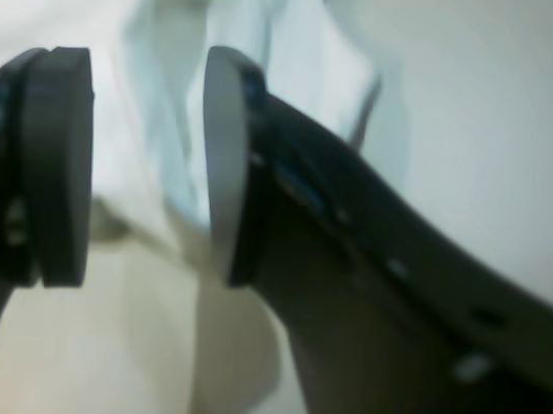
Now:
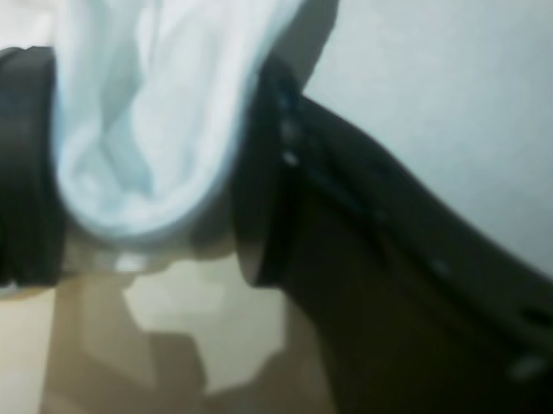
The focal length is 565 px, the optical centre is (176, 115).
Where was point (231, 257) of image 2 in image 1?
hidden
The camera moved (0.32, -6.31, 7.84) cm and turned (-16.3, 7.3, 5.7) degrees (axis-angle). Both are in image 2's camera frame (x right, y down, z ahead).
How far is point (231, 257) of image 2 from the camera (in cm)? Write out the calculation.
In image 1: hidden, so can't triangulate
Depth by eye ≈ 13.3 cm
